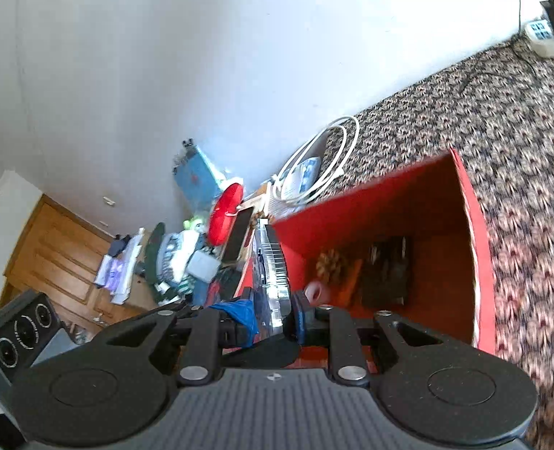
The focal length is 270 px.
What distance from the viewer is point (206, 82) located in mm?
652

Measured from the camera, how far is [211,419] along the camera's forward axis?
0.041 metres

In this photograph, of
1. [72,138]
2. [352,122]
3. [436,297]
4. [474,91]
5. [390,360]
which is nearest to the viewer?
[390,360]

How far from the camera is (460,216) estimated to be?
25.4 centimetres

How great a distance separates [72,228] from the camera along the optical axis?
197.0cm

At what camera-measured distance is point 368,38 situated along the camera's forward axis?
443mm

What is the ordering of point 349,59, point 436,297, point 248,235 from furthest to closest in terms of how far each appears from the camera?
point 248,235 → point 349,59 → point 436,297

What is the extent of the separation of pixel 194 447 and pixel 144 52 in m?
0.847

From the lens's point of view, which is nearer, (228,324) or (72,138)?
(228,324)

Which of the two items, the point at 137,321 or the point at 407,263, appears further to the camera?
the point at 407,263

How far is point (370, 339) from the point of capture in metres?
0.081

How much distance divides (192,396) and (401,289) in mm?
285

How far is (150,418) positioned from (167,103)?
882mm

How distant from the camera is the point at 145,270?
32.88 inches

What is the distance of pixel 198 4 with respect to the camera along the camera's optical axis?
44.5 cm

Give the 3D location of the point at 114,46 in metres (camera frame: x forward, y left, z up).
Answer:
(0.566, 0.486, 0.541)

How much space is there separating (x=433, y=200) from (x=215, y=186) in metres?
0.729

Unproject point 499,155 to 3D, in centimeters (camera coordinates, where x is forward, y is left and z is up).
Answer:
(26.3, -30.1, 9.5)

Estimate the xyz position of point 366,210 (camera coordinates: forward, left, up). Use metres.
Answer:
(0.301, -0.104, 0.017)

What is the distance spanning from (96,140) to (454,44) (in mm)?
1342

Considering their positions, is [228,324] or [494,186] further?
[494,186]

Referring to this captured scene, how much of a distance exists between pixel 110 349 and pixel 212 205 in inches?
35.15

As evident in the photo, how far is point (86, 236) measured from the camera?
2.056 meters
